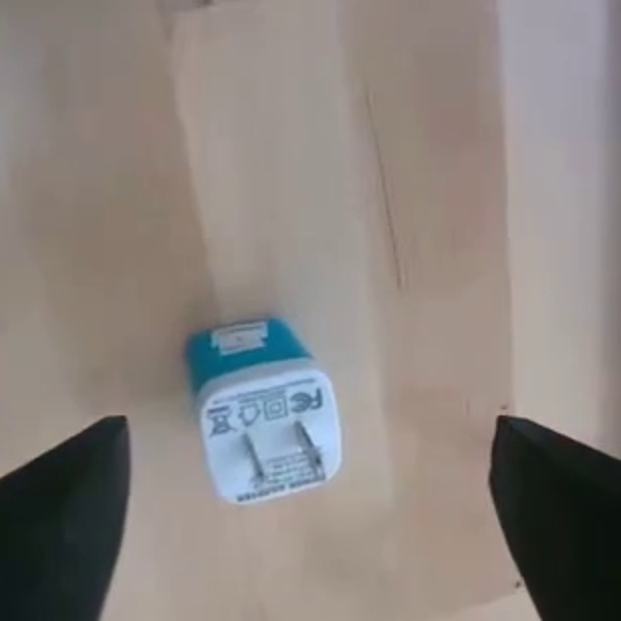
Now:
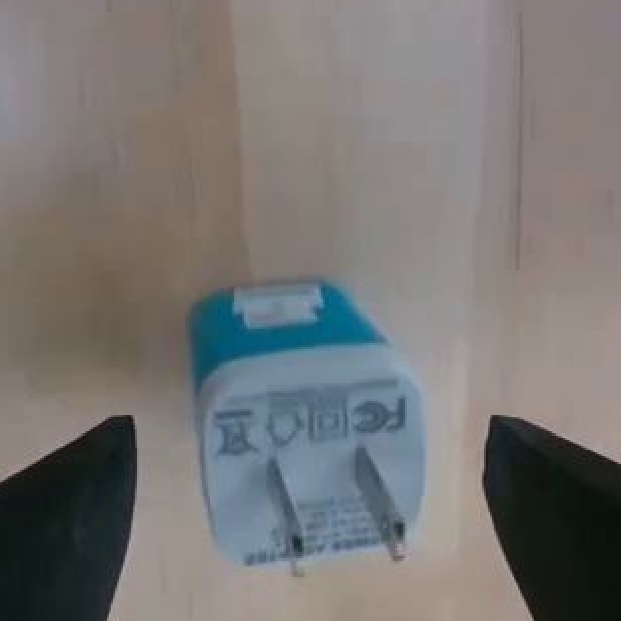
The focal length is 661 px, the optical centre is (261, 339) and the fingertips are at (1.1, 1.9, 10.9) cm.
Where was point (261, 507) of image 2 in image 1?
[241, 464]
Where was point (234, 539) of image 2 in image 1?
[229, 486]
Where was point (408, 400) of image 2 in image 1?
[322, 389]
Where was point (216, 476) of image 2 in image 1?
[212, 449]
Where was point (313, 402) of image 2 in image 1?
[265, 397]
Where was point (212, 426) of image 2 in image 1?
[206, 418]
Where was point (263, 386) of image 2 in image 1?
[234, 390]
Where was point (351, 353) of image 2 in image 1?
[285, 365]
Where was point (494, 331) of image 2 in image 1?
[392, 331]
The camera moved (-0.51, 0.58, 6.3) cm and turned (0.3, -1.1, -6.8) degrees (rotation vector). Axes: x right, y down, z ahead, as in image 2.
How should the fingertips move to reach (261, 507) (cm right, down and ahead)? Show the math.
Same point in image 1: (241, 464)
Lens distortion: small
With the camera's turn undone = (241, 464) rotated by (-0.3, 1.1, 6.8) degrees = (239, 465)
Disparity in y = 465 - 507 = -42 px
Pixels from centre = 465 - 339 = 126 px
Depth = (focal length * move down - pixels from centre * move ahead) / disparity = (661 * 0.58 - 126 * 6.3) / (-42) = (383.38 - 793.8) / (-42) = -410.42 / (-42) = 9.8 cm
Right of the camera = (x - centre x) * depth / focal length = (261 - 261) * 9.8 / 661 = 0.0 cm
Down from the camera = (y - centre y) * depth / focal length = (507 - 339) * 9.8 / 661 = 2.5 cm
From the fingertips = (right, down, depth) - fingertips = (0.0, 2.5, 9.8) - (1.1, 1.9, 10.9) = (-1.1, 0.6, -1.1) cm
Between the fingers? yes
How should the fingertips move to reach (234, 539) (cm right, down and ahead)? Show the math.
Same point in image 1: (229, 486)
Lens distortion: small
With the camera's turn undone = (229, 486) rotated by (-0.3, 1.1, 6.8) degrees = (224, 485)
Disparity in y = 485 - 539 = -54 px
Pixels from centre = 485 - 339 = 146 px
Depth = (focal length * move down - pixels from centre * move ahead) / disparity = (661 * 0.58 - 146 * 6.3) / (-54) = (383.38 - 919.8) / (-54) = -536.42 / (-54) = 9.9 cm
Right of the camera = (x - centre x) * depth / focal length = (234 - 261) * 9.9 / 661 = -0.4 cm
Down from the camera = (y - centre y) * depth / focal length = (539 - 339) * 9.9 / 661 = 3.0 cm
From the fingertips = (right, down, depth) - fingertips = (-0.4, 3.0, 9.9) - (1.1, 1.9, 10.9) = (-1.5, 1.1, -1.0) cm
Between the fingers? yes
